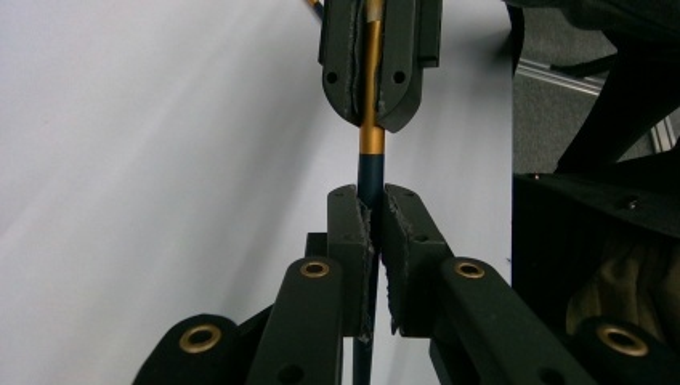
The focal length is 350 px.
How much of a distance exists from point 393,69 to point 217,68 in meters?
0.201

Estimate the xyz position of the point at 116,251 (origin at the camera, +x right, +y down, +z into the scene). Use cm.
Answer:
(-12.1, 3.1, 18.6)

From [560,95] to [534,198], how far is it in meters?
1.024

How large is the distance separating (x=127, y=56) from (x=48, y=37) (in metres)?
0.060

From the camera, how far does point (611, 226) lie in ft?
0.966

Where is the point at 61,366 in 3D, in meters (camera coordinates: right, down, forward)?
(-0.128, 0.080, 0.159)

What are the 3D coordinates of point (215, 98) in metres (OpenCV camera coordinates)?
(-0.087, -0.066, 0.242)

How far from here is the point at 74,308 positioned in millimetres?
171

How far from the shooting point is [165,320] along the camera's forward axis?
173mm

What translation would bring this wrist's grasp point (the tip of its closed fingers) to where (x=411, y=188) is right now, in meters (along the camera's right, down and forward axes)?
(0.036, -0.010, 0.110)

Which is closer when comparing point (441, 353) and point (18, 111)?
point (441, 353)

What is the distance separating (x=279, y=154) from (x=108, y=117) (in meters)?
0.115

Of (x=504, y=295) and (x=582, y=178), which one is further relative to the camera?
(x=582, y=178)

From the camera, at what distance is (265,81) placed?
10.00 inches

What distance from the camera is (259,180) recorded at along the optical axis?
0.215 metres

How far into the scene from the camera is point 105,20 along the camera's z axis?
0.880 ft

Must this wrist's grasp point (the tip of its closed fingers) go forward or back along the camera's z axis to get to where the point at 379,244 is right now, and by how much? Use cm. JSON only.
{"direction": "back", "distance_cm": 1.8}

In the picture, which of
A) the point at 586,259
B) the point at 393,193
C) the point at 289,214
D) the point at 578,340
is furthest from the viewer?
the point at 586,259

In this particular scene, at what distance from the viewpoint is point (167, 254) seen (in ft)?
0.618

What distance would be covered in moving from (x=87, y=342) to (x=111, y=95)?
158mm

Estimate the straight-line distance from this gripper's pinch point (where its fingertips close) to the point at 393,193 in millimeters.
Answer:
23

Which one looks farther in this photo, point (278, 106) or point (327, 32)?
point (278, 106)

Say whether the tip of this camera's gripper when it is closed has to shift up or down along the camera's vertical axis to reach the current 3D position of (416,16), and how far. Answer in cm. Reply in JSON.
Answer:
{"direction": "up", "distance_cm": 5.5}

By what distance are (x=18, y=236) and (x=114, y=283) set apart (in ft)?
0.198

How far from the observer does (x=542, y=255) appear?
0.322 m

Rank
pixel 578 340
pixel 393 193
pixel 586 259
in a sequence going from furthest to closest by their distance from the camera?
pixel 586 259, pixel 393 193, pixel 578 340

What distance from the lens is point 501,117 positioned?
0.260 meters
